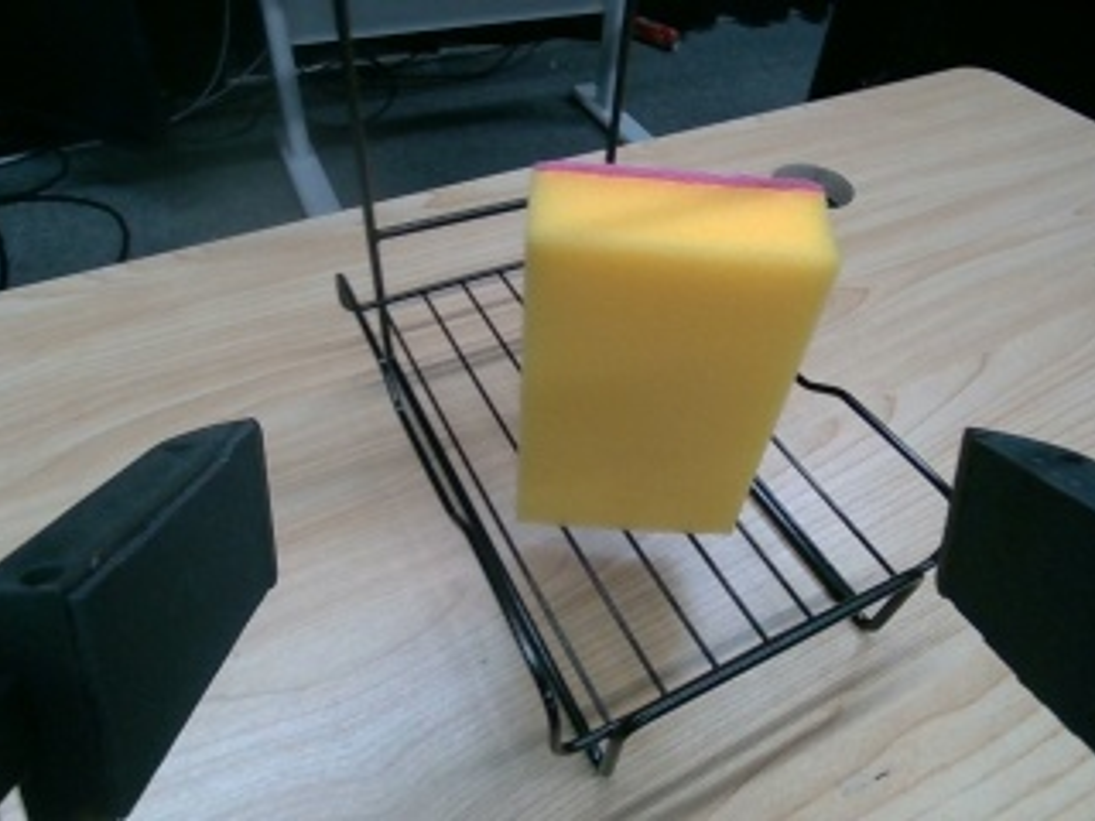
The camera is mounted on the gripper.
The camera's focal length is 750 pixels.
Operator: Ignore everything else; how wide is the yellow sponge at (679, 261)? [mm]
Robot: 65 millimeters
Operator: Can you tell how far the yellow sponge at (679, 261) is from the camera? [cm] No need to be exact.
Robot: 16 centimeters
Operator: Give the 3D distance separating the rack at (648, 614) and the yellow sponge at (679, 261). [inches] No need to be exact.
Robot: 6 inches
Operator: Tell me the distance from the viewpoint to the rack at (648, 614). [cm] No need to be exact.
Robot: 26 centimeters
